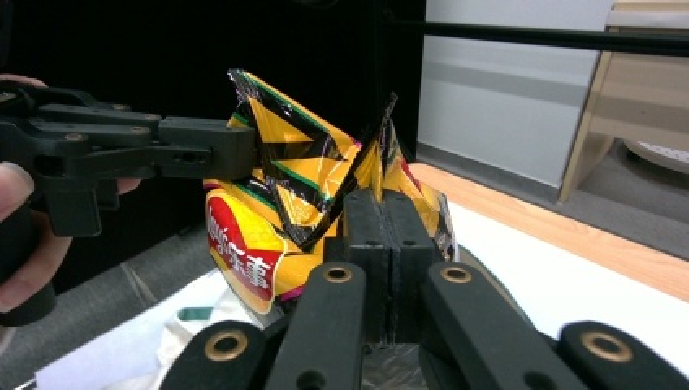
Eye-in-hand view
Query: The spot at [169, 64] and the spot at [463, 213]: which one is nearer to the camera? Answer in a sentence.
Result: The spot at [463, 213] is closest.
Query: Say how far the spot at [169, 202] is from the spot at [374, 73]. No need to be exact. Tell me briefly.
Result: About 0.9 meters apart.
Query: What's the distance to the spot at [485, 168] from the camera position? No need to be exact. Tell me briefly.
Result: Looks like 1.6 meters.
